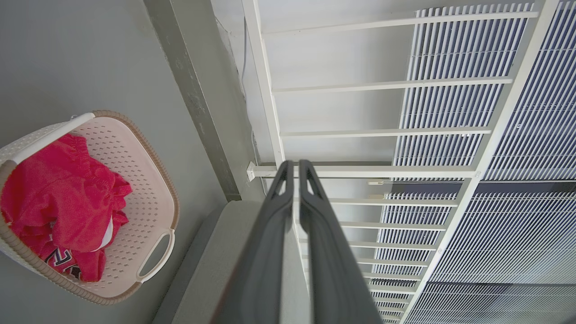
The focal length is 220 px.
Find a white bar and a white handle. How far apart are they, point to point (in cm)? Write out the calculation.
White bar: at (497, 80), depth: about 64.9 cm
White handle: at (142, 278), depth: about 37.6 cm
Offset across the image: about 101.3 cm
Depth offset = 64.9 - 37.6 = 27.3 cm
Total distance = sqrt(offset across the image^2 + depth offset^2) = sqrt(101.3^2 + 27.3^2) = 104.9 cm
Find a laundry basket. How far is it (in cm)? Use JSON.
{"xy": [119, 146], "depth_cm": 40.8}
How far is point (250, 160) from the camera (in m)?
1.083
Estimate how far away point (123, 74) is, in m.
0.502
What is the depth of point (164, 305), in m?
0.536
